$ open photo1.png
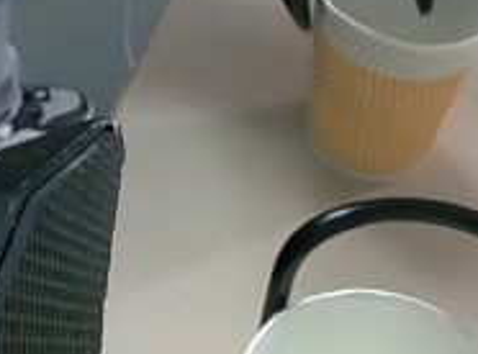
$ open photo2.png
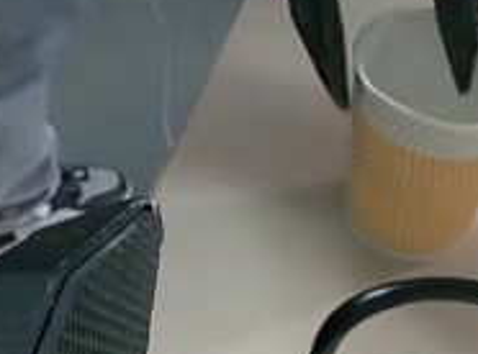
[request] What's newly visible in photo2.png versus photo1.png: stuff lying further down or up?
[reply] up
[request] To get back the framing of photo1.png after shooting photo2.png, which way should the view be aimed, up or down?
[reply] down
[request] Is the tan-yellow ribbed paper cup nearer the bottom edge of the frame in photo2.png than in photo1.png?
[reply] yes
